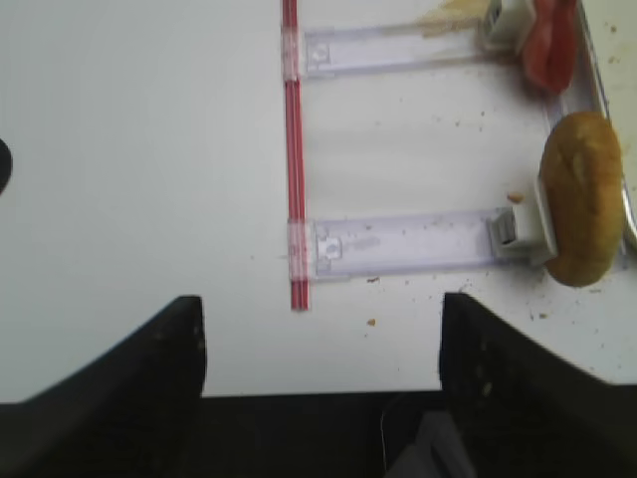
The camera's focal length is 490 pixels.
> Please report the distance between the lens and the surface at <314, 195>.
0.310 m
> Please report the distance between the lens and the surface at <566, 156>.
0.233 m
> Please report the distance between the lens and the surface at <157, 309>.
0.300 m
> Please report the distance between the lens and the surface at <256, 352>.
0.289 m
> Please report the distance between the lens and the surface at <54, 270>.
0.312 m
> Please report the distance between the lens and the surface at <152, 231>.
0.313 m
